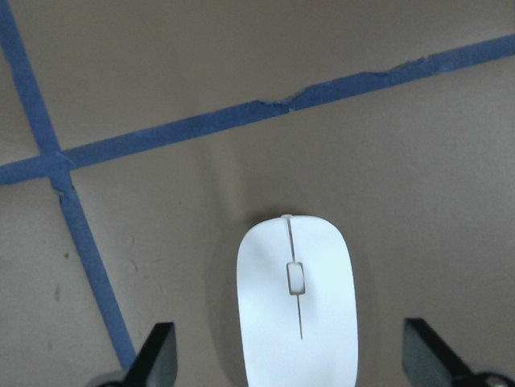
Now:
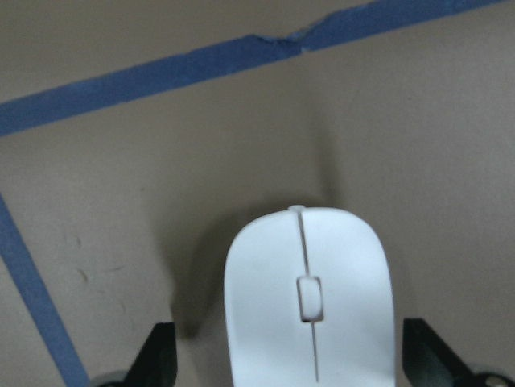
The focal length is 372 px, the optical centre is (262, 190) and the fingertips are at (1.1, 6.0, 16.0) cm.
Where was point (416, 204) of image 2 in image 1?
[371, 214]
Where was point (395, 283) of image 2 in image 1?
[358, 270]
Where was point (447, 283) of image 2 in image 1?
[397, 272]
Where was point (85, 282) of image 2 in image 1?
[135, 270]
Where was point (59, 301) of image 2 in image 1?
[115, 284]
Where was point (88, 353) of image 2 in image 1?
[133, 324]
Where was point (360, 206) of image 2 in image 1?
[331, 215]
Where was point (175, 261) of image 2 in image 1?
[200, 254]
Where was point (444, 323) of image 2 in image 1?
[396, 302]
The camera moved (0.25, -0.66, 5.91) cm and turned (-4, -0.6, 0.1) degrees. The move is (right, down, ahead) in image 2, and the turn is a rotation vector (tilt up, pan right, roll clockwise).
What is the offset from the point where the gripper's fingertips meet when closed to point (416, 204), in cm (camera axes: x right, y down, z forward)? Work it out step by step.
Match in image 1: (371, 214)
Lens distortion: small
Corrected for the turn = (371, 214) rotated by (4, 0.6, -0.1) degrees = (375, 188)
Shift in x = 375 - 416 = -41 px
Pixels from centre = 375 - 262 = 113 px
Depth = (focal length * move right - pixels from centre * move ahead) / shift = (372 * 0.25 - 113 * 5.91) / (-41) = (93 - 667.83) / (-41) = -574.83 / (-41) = 14.0 cm
Right of the camera = (x - centre x) * depth / focal length = (416 - 262) * 14.0 / 372 = 5.8 cm
Down from the camera = (y - centre y) * depth / focal length = (204 - 190) * 14.0 / 372 = 0.5 cm
Offset = (right, down, depth) - fingertips = (5.8, 0.5, 14.0) - (1.1, 6.0, 16.0) = (4.7, -5.5, -2.0) cm
Would closing now pinch that exact spot? no
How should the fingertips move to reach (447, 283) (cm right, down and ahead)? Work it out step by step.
Match in image 1: (397, 272)
Lens distortion: small
Corrected for the turn = (397, 272) rotated by (4, 0.6, -0.1) degrees = (400, 245)
Shift in x = 400 - 447 = -47 px
Pixels from centre = 400 - 262 = 138 px
Depth = (focal length * move right - pixels from centre * move ahead) / shift = (372 * 0.25 - 138 * 5.91) / (-47) = (93 - 815.58) / (-47) = -722.58 / (-47) = 15.4 cm
Right of the camera = (x - centre x) * depth / focal length = (447 - 262) * 15.4 / 372 = 7.7 cm
Down from the camera = (y - centre y) * depth / focal length = (283 - 190) * 15.4 / 372 = 3.9 cm
Offset = (right, down, depth) - fingertips = (7.7, 3.9, 15.4) - (1.1, 6.0, 16.0) = (6.6, -2.1, -0.6) cm
Would closing now pinch that exact spot? no
